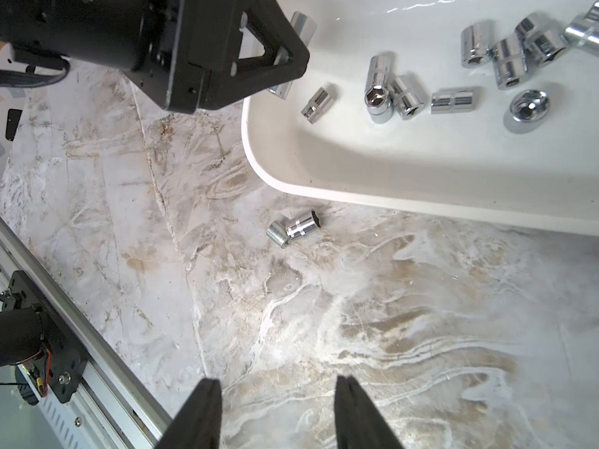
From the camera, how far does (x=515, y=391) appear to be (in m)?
0.20

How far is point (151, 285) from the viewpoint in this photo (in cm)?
33.3

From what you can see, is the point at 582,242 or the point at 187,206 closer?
the point at 582,242

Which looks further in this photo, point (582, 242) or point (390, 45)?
point (390, 45)

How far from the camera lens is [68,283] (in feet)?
1.29

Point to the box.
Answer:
(416, 211)

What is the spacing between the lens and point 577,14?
0.655 ft

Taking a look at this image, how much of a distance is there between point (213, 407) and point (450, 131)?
0.22 metres

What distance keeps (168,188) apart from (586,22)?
352 millimetres

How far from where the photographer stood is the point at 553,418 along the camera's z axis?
197 mm

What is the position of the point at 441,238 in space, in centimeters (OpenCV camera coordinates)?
(9.9, 0.9, 22.6)

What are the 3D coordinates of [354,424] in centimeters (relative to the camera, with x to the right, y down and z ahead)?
(1.3, 4.5, 7.7)

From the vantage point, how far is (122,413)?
13.20 inches

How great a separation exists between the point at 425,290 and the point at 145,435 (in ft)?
1.04

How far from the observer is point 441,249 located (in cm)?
22.5

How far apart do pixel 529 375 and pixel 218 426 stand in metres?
0.20

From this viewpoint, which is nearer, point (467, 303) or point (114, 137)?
point (467, 303)

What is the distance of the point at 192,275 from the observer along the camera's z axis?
1.018 ft
